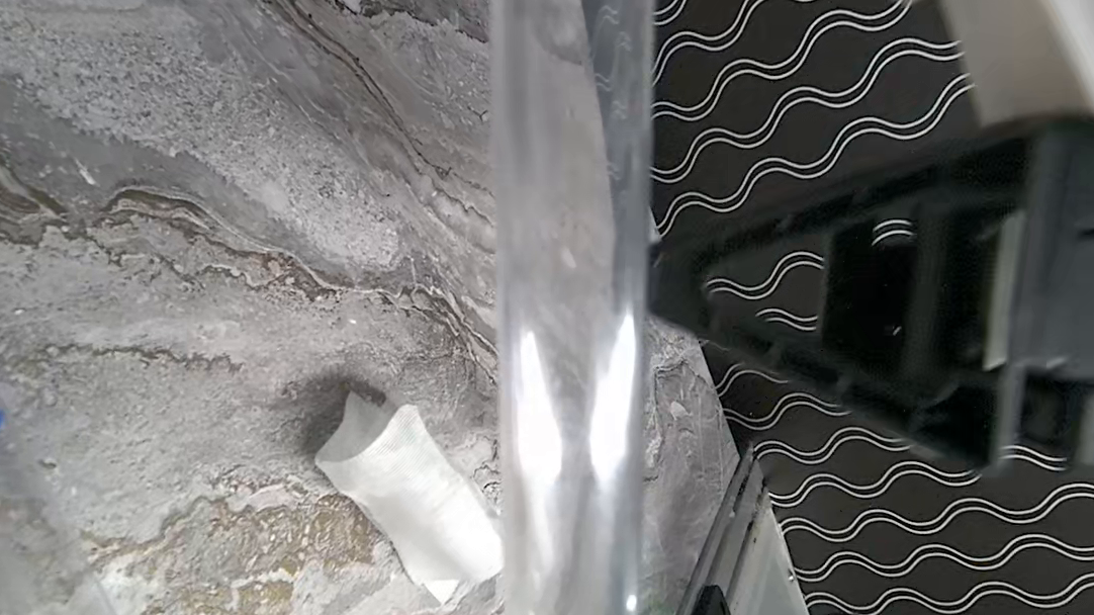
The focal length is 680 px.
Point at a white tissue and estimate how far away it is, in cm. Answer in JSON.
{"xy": [381, 457], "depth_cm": 24.9}
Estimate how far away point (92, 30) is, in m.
0.215
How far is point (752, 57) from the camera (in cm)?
57.5
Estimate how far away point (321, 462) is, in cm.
24.1
